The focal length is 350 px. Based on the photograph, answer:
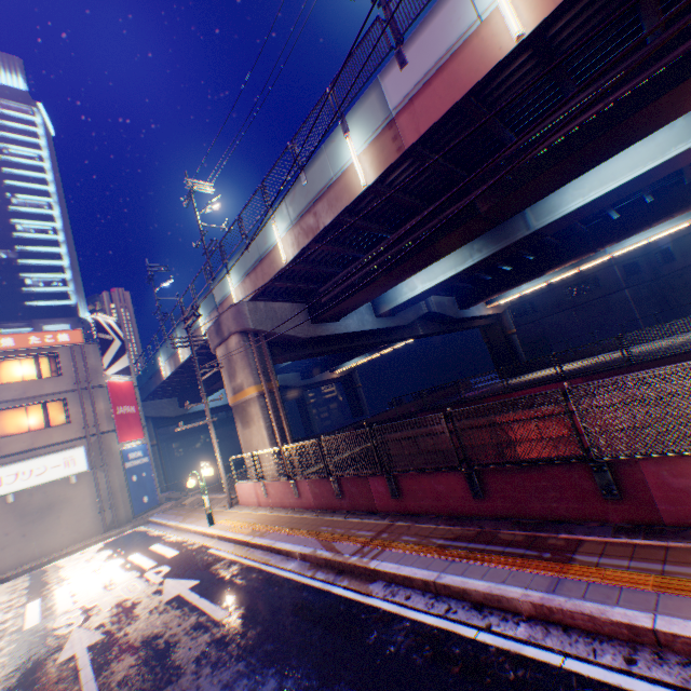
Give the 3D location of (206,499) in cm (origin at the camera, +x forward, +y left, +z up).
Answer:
(1391, 559, -620)

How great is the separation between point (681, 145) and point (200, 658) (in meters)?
19.7

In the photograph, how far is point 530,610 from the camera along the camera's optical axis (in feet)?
14.4

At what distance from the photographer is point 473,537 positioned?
21.1ft

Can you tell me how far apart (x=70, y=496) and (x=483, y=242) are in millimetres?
26793

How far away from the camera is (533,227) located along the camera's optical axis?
15680mm

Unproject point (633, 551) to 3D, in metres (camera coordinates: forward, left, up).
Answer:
(4.72, -3.93, -2.81)

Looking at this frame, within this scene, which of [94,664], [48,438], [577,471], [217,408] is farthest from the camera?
[217,408]

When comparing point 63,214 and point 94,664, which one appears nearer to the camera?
point 94,664

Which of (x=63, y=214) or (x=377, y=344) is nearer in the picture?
(x=377, y=344)

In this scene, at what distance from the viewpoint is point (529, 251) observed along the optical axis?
2509 cm

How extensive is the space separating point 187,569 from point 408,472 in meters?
7.36

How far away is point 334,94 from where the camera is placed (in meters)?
11.4

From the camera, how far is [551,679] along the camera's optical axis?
353 cm

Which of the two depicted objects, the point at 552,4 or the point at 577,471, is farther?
the point at 552,4

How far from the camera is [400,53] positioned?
31.3 ft

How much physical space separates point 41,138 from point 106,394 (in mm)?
52494

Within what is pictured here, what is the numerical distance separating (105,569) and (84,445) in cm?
1060

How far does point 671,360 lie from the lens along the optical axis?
1266cm

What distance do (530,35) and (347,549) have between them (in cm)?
1183

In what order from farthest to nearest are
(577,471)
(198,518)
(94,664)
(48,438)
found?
(48,438) → (198,518) → (94,664) → (577,471)

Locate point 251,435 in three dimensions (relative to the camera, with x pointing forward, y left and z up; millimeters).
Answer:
(17438, 4768, -4550)

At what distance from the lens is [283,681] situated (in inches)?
183
